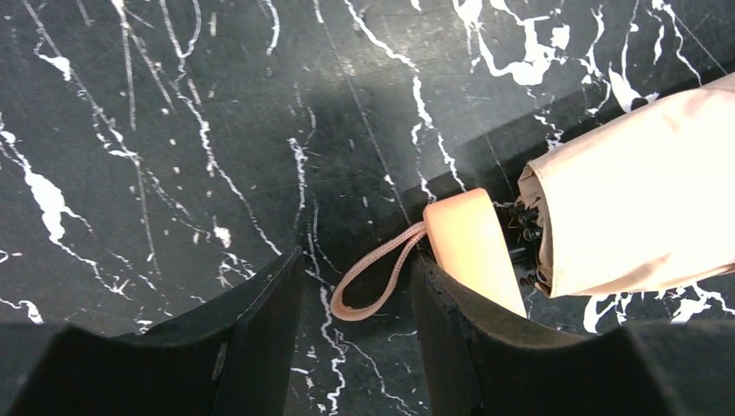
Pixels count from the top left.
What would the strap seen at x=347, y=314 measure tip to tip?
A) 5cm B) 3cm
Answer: A)
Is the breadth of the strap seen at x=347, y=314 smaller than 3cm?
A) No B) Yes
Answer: B)
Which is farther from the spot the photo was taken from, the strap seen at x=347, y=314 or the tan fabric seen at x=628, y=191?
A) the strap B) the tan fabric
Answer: A)
